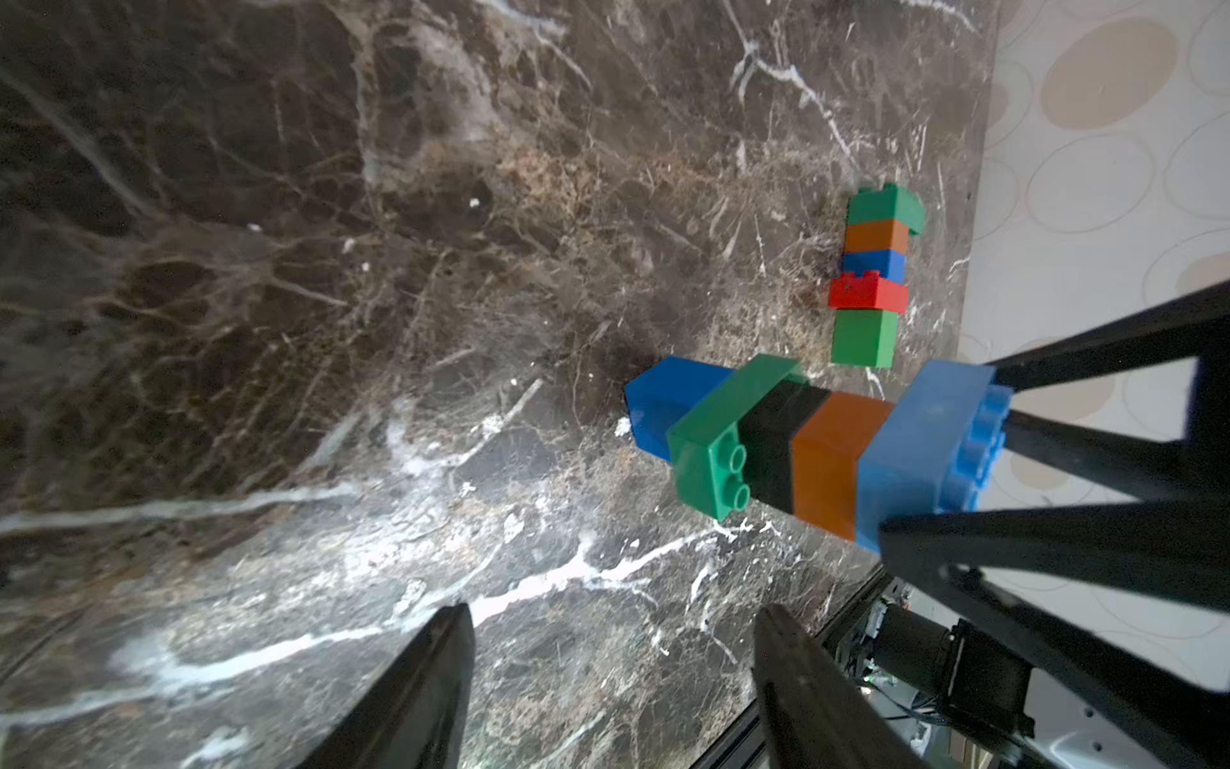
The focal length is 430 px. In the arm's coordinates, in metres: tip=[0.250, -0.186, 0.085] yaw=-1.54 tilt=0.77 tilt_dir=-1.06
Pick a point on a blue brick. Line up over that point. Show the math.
Blue brick: pixel (664, 393)
Where the gripper would land: (467, 512)
Error right in the image ≈ 0.075 m
Error up in the image ≈ 0.035 m
Image right, in the arm's axes = (cos(yaw), sin(yaw)) = (cos(-1.54), sin(-1.54)) = (0.031, -1.000)
Image up, in the arm's axes = (-sin(yaw), cos(yaw)) = (1.000, 0.031)
Move = error right × image right + error up × image up = 0.075 × (0.031, -1.000) + 0.035 × (1.000, 0.031) = (0.037, -0.074) m
New position = tip + move = (0.250, -0.186) + (0.037, -0.074) = (0.287, -0.260) m
Distance to move = √(0.037² + (-0.074)²) = 0.083 m
Lined up already (within 0.02 m)? 0.083 ≥ 0.02, so no
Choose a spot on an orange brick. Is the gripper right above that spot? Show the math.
Orange brick: pixel (839, 430)
Where the gripper would land: (467, 512)
Error right in the image ≈ 0.082 m
Error up in the image ≈ 0.031 m
Image right, in the arm's axes = (cos(yaw), sin(yaw)) = (cos(-1.54), sin(-1.54)) = (0.031, -1.000)
Image up, in the arm's axes = (-sin(yaw), cos(yaw)) = (1.000, 0.031)
Move = error right × image right + error up × image up = 0.082 × (0.031, -1.000) + 0.031 × (1.000, 0.031) = (0.034, -0.081) m
New position = tip + move = (0.250, -0.186) + (0.034, -0.081) = (0.284, -0.267) m
Distance to move = √(0.034² + (-0.081)²) = 0.088 m
Lined up (within 0.02 m)? 0.088 ≥ 0.02, so no
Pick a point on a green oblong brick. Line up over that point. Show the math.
Green oblong brick: pixel (702, 439)
Where the gripper would land: (467, 512)
Error right in the image ≈ 0.061 m
Error up in the image ≈ 0.026 m
Image right, in the arm's axes = (cos(yaw), sin(yaw)) = (cos(-1.54), sin(-1.54)) = (0.031, -1.000)
Image up, in the arm's axes = (-sin(yaw), cos(yaw)) = (1.000, 0.031)
Move = error right × image right + error up × image up = 0.061 × (0.031, -1.000) + 0.026 × (1.000, 0.031) = (0.028, -0.060) m
New position = tip + move = (0.250, -0.186) + (0.028, -0.060) = (0.278, -0.246) m
Distance to move = √(0.028² + (-0.060)²) = 0.066 m
Lined up already (within 0.02 m)? 0.066 ≥ 0.02, so no
